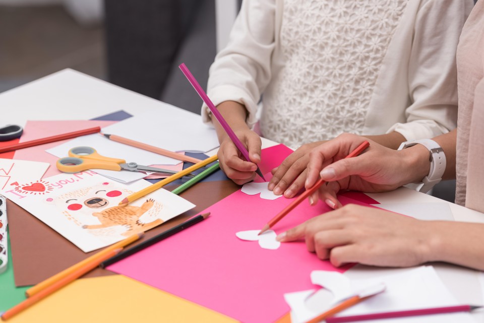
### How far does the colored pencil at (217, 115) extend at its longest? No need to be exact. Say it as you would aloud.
sixteen centimetres

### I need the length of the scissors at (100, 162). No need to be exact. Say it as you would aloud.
sixteen centimetres

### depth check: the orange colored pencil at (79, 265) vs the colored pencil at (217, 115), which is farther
the colored pencil

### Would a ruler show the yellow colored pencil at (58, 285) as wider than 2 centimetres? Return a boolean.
false

